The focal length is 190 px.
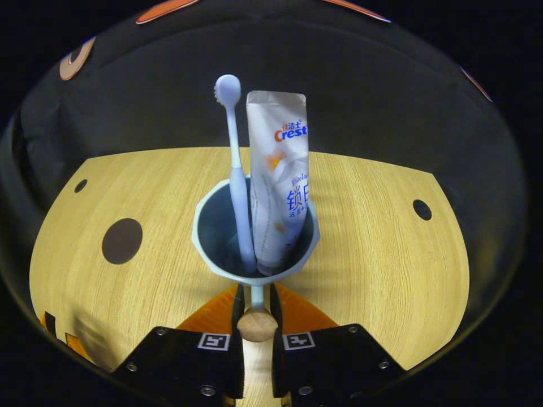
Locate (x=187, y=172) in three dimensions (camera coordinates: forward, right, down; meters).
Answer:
(0.312, -0.157, -0.068)

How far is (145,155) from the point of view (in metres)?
0.357

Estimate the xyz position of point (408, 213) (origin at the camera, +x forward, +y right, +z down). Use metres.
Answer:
(0.271, 0.261, 0.020)

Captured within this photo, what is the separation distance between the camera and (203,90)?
236 mm

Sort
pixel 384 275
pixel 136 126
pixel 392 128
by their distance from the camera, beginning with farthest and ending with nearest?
pixel 136 126
pixel 392 128
pixel 384 275

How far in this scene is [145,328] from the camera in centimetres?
13.1

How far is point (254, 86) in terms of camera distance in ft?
0.750

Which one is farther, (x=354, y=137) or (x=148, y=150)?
(x=148, y=150)

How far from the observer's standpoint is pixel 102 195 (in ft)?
0.890

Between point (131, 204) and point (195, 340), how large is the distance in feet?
1.011

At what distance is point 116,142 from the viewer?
13.76 inches

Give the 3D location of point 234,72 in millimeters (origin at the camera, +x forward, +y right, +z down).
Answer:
(205, -49, -230)

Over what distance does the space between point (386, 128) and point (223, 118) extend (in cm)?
30.4

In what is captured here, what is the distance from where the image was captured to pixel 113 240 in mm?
210

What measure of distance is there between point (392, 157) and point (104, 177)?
685 millimetres

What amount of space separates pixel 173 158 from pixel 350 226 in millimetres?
372

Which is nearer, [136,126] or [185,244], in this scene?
[185,244]

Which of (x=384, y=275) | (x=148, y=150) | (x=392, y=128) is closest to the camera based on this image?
(x=384, y=275)

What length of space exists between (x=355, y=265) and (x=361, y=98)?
0.931 feet

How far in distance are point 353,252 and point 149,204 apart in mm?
335

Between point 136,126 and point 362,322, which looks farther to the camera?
point 136,126

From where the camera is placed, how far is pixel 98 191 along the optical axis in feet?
0.915

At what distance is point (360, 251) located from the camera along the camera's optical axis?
0.741ft
